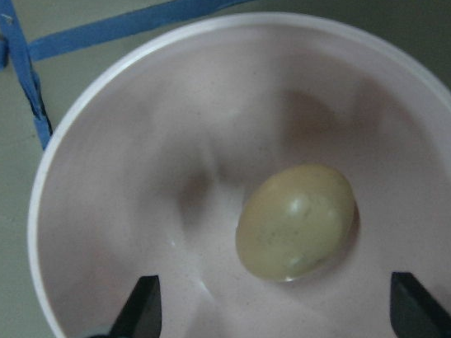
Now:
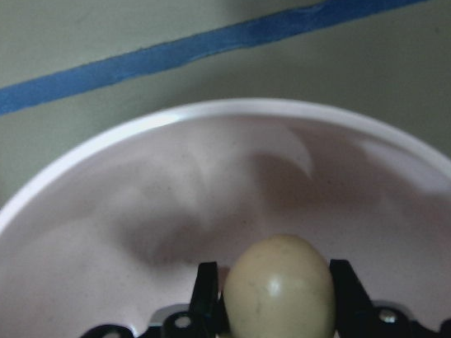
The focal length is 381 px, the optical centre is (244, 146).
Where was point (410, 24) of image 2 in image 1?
out of view
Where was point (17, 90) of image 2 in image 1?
[73, 33]
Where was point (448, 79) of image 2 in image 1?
[441, 28]
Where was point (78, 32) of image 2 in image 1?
out of view
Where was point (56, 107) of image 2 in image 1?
[105, 48]
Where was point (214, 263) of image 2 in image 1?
moved
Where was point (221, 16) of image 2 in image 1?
out of view
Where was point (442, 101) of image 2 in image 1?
[435, 47]
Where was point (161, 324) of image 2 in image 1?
on the gripper
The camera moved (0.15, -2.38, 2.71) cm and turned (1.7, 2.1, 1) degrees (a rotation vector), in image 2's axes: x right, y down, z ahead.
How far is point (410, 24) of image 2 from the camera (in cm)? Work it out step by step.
In image 1: out of view, so can't triangulate
Estimated depth ~ 14.8 cm
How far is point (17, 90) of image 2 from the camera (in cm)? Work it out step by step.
In image 1: (73, 33)
Lens distortion: small
Without the rotation = (73, 33) rotated by (-1.7, -2.1, -1) degrees = (56, 46)
Shift in y = 46 - 90 = -44 px
Pixels from centre = 46 - 146 = -100 px
Depth = (focal length * move down - pixels from centre * move ahead) / shift = (381 * (-2.38) - (-100) * 2.71) / (-44) = (-906.78 - (-271)) / (-44) = -635.78 / (-44) = 14.4 cm
